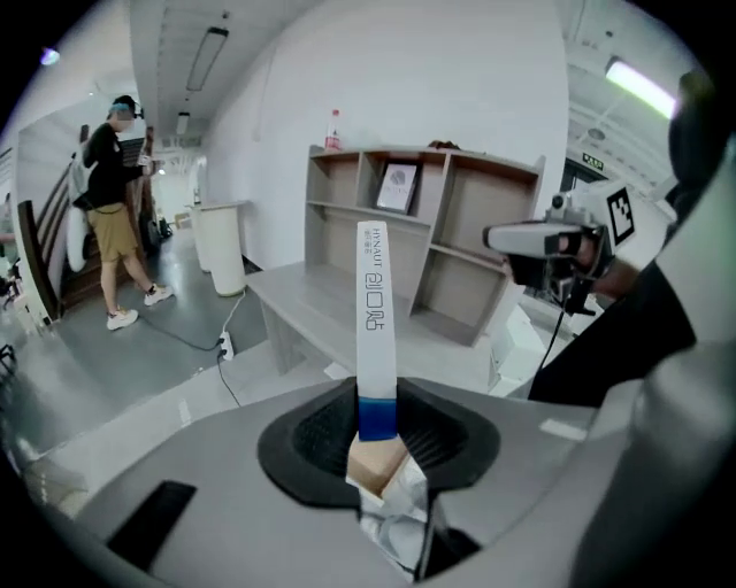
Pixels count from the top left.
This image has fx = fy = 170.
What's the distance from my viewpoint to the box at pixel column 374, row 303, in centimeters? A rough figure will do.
11 cm.
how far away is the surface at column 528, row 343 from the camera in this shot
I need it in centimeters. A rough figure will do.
86 cm.
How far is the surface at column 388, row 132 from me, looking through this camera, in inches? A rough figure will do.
22 in.
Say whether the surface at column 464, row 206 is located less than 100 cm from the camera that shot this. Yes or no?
Yes.
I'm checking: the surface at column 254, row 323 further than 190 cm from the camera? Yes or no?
No.
